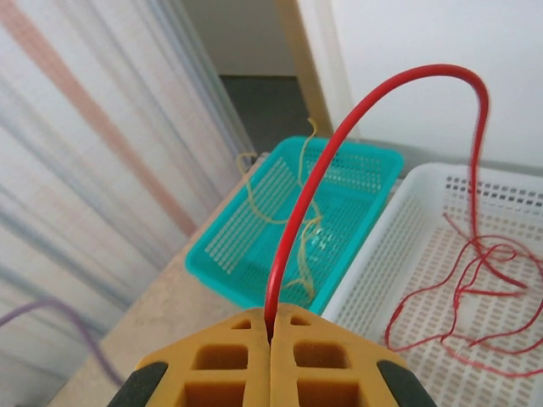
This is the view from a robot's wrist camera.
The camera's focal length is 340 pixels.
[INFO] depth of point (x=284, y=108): 2579 millimetres
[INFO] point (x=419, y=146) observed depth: 658 millimetres
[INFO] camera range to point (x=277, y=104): 2663 millimetres
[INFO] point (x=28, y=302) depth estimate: 605 millimetres
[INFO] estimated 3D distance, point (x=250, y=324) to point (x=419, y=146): 666 millimetres
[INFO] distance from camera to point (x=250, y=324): 81 millimetres
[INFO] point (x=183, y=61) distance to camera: 716 millimetres
